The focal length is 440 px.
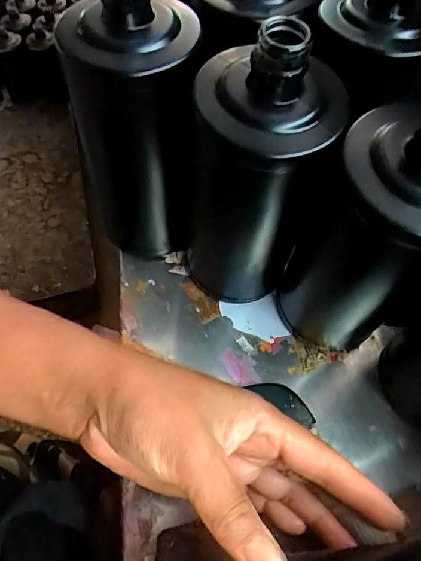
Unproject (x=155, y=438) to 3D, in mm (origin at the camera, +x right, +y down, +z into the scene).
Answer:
(-23, 67, 185)

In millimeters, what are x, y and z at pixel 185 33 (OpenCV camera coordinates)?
(-13, -133, 235)

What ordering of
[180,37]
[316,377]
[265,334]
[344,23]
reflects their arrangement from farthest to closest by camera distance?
[316,377] → [265,334] → [344,23] → [180,37]

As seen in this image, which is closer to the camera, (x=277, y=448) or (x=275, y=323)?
(x=277, y=448)

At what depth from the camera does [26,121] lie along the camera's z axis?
3.604 feet

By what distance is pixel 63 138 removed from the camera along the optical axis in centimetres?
107.8

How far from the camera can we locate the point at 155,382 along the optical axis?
204 millimetres

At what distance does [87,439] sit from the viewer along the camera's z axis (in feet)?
0.708

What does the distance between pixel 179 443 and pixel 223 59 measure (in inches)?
7.44

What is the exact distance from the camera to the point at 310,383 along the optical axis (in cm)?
37.8

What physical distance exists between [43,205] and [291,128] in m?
0.915

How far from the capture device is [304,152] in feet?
0.675

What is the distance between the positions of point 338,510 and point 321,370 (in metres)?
0.161

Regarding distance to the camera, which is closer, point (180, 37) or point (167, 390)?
point (167, 390)

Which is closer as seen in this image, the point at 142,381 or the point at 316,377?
the point at 142,381

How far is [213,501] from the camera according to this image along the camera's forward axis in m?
0.183

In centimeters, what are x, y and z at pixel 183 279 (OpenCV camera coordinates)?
(-2.2, -0.1, 35.7)

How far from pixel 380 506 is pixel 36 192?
0.990 metres

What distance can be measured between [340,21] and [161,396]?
0.775 feet

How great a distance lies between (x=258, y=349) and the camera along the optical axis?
330 millimetres

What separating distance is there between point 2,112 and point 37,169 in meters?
0.214

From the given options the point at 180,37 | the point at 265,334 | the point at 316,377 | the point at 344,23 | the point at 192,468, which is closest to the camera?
the point at 192,468

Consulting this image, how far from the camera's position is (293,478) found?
227 millimetres
